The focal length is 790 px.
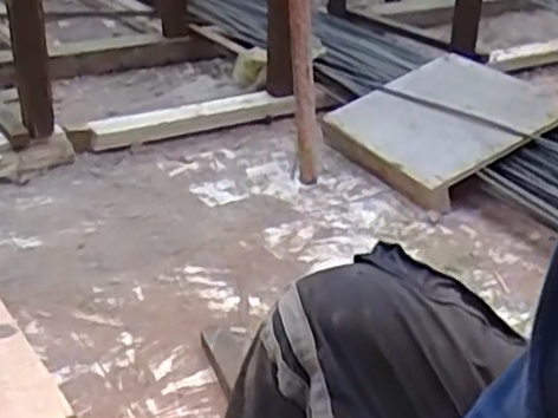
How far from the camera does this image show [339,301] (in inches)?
20.24

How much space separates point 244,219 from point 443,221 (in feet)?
1.306

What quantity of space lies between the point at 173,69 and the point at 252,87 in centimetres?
40.9

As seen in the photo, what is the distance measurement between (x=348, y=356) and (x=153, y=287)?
877 millimetres

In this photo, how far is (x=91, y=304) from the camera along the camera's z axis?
4.191ft

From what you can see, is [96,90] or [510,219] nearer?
[510,219]

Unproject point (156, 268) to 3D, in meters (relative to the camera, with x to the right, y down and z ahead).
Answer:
(-0.220, 0.107, 1.404)

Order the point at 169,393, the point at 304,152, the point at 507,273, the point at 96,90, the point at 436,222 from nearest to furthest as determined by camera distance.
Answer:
the point at 169,393 → the point at 507,273 → the point at 436,222 → the point at 304,152 → the point at 96,90

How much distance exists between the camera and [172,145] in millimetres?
1912

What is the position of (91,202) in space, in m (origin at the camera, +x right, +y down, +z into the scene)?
(-0.390, -0.014, 1.623)

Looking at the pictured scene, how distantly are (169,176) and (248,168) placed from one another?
7.47 inches

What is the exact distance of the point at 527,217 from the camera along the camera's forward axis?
157.2 centimetres

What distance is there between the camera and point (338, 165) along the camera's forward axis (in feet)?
5.925

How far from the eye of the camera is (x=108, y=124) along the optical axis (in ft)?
6.293

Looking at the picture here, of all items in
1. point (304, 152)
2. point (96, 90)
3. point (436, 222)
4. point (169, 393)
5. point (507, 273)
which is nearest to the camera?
point (169, 393)

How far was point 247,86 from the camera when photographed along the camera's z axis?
7.339 feet

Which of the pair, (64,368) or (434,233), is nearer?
(64,368)

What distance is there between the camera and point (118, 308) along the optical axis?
1273 millimetres

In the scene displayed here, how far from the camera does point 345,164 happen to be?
1.811 metres

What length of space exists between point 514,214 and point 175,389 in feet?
2.700

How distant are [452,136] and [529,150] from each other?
0.523ft

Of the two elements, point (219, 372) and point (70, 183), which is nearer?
point (219, 372)

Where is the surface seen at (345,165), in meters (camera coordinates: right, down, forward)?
(0.153, -0.099, 1.804)
